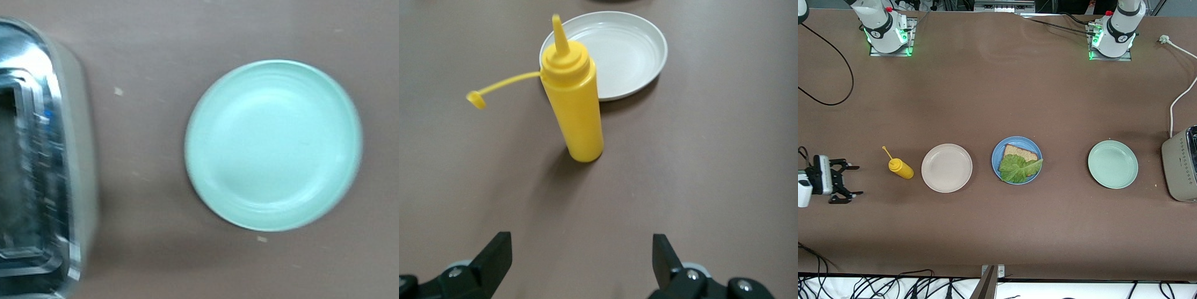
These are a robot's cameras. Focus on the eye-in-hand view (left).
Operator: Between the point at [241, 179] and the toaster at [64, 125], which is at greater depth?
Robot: point at [241, 179]
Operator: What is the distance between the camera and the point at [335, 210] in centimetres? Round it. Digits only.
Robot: 58
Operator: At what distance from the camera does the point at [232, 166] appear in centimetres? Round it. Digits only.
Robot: 55
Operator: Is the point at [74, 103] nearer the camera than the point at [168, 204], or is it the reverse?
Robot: point at [74, 103]
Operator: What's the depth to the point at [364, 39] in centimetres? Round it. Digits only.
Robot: 56
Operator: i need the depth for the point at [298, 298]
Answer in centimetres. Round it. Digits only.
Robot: 59
